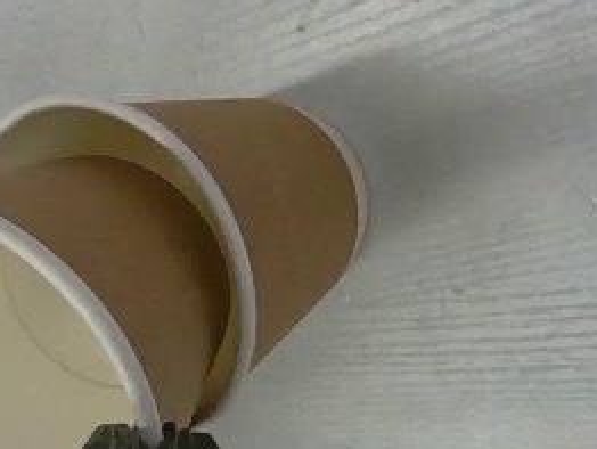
the point at column 126, row 199 camera range = 167 millimetres
3D dist the point at column 297, row 208 to the point at column 126, row 199 = 54 millimetres
the point at column 297, row 208 depth value = 211 millimetres
estimated depth of the point at column 573, row 60 = 236 millimetres
